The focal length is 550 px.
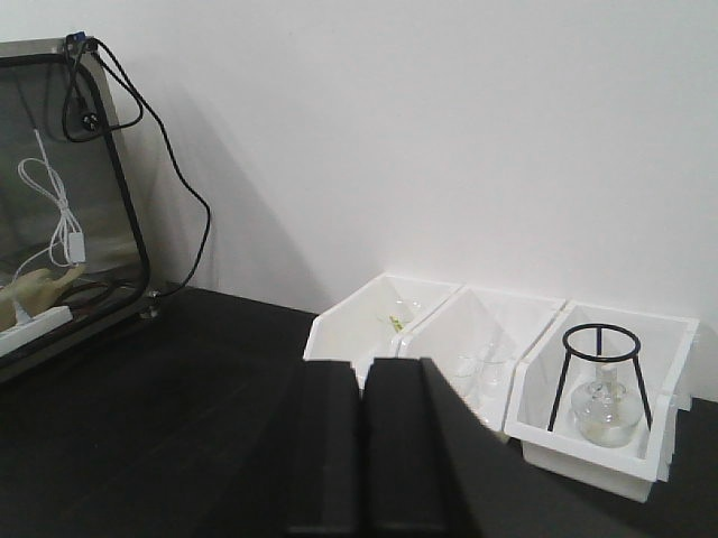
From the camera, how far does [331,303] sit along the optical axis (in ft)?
3.46

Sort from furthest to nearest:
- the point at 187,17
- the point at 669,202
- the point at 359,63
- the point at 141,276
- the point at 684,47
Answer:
the point at 141,276 → the point at 187,17 → the point at 359,63 → the point at 669,202 → the point at 684,47

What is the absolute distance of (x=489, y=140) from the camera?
74.8 cm

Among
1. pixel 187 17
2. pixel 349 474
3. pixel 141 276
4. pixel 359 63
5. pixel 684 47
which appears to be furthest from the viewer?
pixel 141 276

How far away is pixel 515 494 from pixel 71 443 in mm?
892

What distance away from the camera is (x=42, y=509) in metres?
0.69

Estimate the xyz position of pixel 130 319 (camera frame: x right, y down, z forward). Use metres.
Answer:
(-0.478, 0.146, 1.163)

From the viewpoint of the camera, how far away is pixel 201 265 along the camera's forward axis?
4.130 feet

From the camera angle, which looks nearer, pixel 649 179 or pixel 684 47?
pixel 684 47

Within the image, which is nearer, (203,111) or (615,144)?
(615,144)

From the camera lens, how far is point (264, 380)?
0.89 meters

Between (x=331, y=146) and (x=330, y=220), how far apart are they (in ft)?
0.44

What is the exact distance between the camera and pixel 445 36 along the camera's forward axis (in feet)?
2.41

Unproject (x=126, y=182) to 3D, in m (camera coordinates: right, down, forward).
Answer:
(-0.459, -0.135, 1.096)

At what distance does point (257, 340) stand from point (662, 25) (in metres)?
0.78

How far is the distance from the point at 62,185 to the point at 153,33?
338 mm

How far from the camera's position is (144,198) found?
4.239 ft

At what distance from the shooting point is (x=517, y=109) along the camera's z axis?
0.71m

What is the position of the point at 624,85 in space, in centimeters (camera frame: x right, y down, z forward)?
(29.7, -18.5, 62.9)

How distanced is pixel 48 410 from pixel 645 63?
97.8cm

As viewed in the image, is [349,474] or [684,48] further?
[684,48]

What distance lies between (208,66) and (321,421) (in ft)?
3.40

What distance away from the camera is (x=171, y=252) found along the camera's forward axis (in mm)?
1308
